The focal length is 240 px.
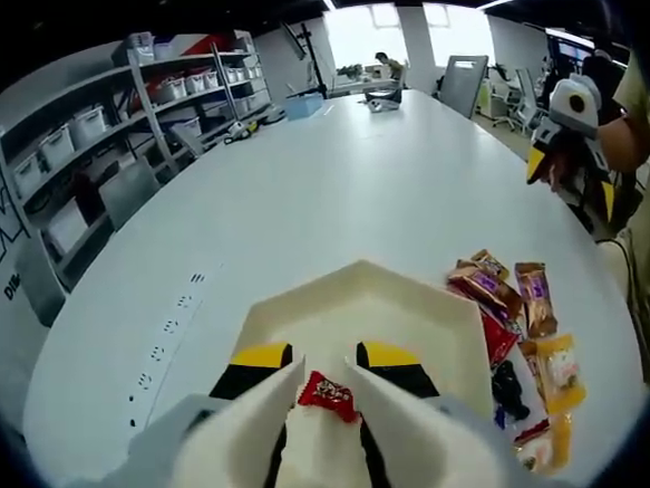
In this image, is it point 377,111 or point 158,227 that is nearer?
point 158,227

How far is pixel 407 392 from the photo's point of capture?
63mm

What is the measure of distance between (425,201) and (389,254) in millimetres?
118

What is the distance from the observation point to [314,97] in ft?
3.795

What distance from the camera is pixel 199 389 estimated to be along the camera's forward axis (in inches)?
6.78

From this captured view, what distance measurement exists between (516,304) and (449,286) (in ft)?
0.237

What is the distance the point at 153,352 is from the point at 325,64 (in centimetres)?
534.0

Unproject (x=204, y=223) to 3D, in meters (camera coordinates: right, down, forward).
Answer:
(-0.236, -0.039, 0.419)

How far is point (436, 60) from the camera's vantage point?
11.334 feet

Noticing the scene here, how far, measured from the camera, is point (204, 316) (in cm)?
24.4

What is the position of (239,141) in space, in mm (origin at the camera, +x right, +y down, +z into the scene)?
(-410, -490, 1001)

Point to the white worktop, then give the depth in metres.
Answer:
(326, 184), 0.419 metres

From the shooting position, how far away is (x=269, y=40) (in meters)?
3.308

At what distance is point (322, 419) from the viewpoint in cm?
13.9

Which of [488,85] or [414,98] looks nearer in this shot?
[414,98]

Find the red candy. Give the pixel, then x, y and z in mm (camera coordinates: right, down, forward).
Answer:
(326,393), at (1, 106, 143)

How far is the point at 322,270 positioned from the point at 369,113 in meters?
0.830

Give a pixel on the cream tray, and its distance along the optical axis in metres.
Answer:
[405, 307], 0.192 metres

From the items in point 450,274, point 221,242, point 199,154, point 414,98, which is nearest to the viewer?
point 450,274

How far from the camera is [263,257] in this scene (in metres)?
0.302
